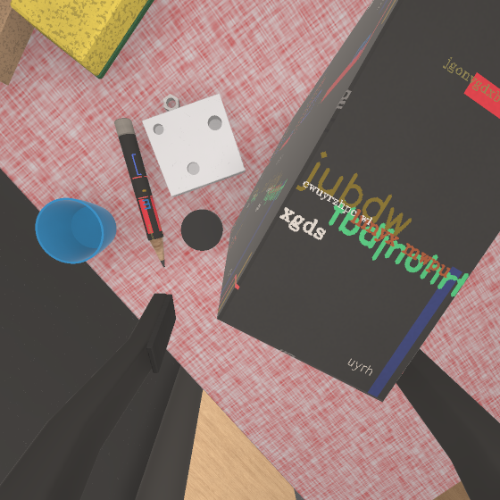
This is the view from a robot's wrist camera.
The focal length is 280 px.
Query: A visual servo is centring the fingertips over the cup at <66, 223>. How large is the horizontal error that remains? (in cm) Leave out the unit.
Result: 15.4
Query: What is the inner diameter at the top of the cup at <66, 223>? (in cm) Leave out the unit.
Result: 5.1
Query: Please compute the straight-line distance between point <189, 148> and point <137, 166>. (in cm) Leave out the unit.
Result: 4.9
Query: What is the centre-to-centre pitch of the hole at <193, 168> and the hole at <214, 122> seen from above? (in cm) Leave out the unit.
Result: 4.3
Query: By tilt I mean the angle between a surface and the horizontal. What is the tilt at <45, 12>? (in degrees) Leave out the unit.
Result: 0
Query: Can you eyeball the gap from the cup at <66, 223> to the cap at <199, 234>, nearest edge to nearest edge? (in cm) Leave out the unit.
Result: 6.0
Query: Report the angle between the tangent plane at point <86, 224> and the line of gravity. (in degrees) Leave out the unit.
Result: 90
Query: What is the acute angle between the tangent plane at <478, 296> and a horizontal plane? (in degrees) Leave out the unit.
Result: 0
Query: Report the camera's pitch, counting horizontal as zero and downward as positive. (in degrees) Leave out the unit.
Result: 80
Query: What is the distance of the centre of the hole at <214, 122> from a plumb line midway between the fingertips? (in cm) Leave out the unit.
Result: 12.4
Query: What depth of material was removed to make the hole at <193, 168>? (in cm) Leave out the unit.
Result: 0.5
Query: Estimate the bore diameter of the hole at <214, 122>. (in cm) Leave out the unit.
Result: 1.2
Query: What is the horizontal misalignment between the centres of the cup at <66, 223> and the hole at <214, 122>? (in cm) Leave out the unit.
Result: 14.9
